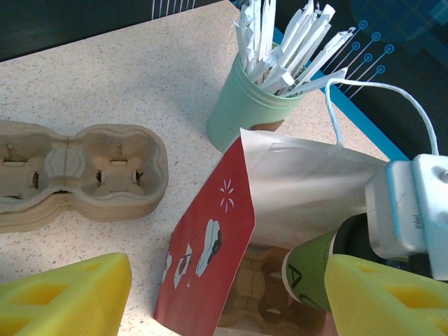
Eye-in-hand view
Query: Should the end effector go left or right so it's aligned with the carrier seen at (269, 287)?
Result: right
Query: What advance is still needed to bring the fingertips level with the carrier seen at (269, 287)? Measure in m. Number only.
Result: 0.174
